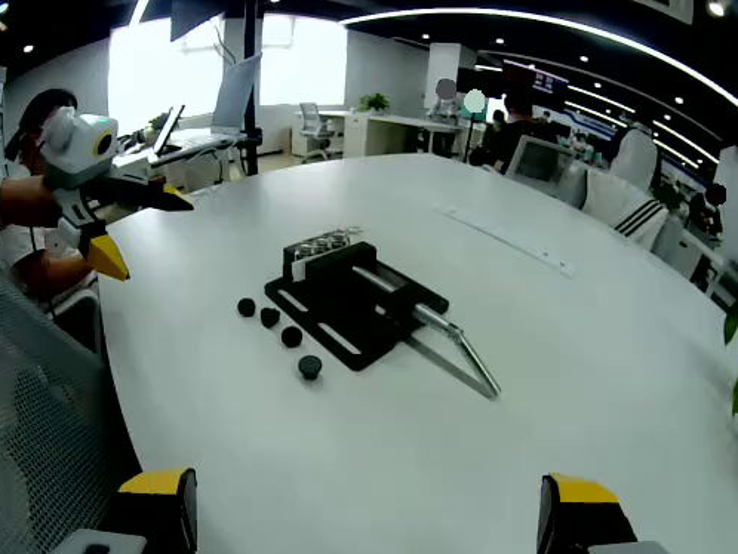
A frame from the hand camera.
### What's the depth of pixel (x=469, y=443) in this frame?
Roughly 7.4 in.

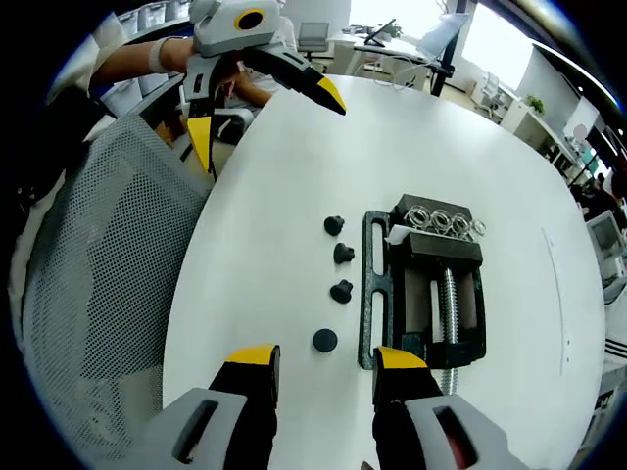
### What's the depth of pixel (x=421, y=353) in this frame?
Roughly 5.0 in.

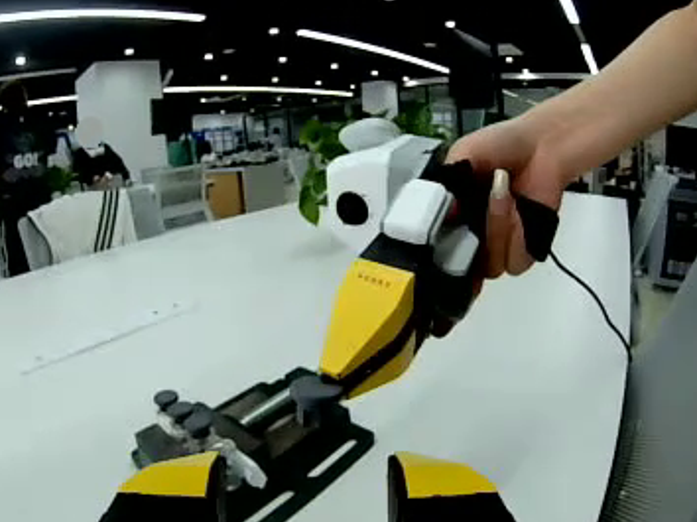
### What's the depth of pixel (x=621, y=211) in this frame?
Roughly 49.0 in.

